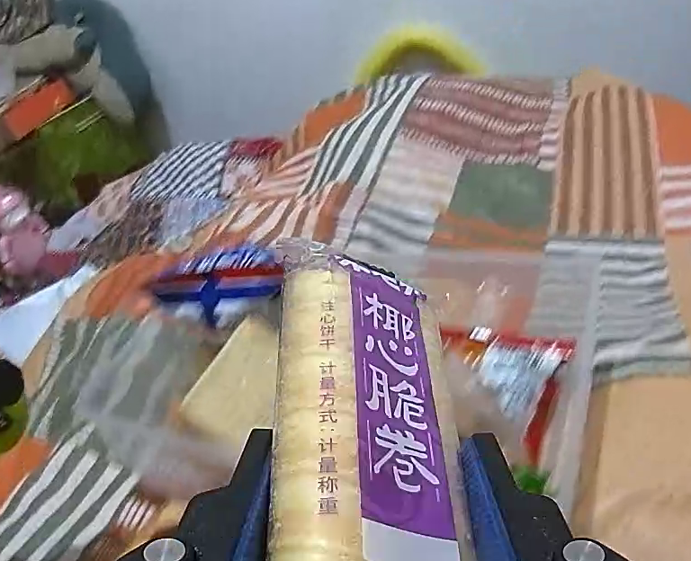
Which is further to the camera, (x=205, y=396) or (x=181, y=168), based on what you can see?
(x=181, y=168)

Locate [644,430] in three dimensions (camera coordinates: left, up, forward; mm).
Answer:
(-150, -74, 243)

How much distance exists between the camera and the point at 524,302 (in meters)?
0.434

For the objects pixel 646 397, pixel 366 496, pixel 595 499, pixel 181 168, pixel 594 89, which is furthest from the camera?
pixel 181 168

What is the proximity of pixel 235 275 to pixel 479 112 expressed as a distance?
496mm

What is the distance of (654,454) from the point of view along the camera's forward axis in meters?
0.230

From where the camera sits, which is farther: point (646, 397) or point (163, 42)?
point (163, 42)

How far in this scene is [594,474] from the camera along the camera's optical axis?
0.237 metres

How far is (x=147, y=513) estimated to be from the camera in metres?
0.289

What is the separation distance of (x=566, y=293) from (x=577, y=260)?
88mm

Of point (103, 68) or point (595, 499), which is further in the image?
point (103, 68)

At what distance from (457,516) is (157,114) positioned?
6.332 ft

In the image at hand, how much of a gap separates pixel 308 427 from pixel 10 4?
2128mm

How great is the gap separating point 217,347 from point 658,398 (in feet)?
0.810

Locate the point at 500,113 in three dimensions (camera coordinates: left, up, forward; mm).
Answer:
(-199, 218, 681)

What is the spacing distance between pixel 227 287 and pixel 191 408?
2.99 inches

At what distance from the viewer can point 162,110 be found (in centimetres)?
178.1

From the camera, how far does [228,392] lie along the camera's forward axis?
25.8cm

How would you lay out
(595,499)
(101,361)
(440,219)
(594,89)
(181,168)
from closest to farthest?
(595,499)
(101,361)
(440,219)
(594,89)
(181,168)

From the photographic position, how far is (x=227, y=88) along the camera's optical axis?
1.683m

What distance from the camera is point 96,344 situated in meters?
0.423

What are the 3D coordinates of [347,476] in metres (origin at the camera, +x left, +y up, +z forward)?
(0.000, -0.034, 0.092)

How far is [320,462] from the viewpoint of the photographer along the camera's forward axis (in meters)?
0.093
